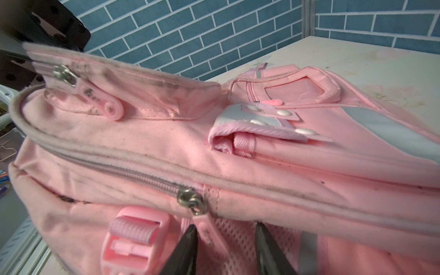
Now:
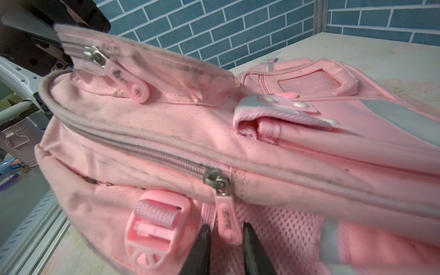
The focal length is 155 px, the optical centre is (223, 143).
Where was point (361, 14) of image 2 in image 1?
[347, 18]
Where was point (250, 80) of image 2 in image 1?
[238, 87]
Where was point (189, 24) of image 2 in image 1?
[179, 30]
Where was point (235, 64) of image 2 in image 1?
[226, 68]
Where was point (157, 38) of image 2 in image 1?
[147, 44]
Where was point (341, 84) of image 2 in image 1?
[324, 91]
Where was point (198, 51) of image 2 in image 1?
[189, 56]
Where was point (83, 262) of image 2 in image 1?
out of view
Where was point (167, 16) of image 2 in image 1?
[156, 22]
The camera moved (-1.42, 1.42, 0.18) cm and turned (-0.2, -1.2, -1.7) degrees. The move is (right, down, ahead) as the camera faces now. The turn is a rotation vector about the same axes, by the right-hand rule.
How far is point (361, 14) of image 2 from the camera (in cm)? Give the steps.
Same point in image 1: (347, 18)
Lens distortion: small, but non-square pixels can throw off triangulation
Estimated depth ~ 44.4 cm
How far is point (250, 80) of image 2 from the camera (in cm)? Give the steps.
Same point in image 1: (238, 87)
Lens distortion: small
Corrected for the turn = (238, 87) rotated by (0.2, 1.2, 1.7) degrees = (243, 87)
Shift in x = 243 - 250 = -7 px, too small to triangulate
Estimated depth ~ 28.6 cm
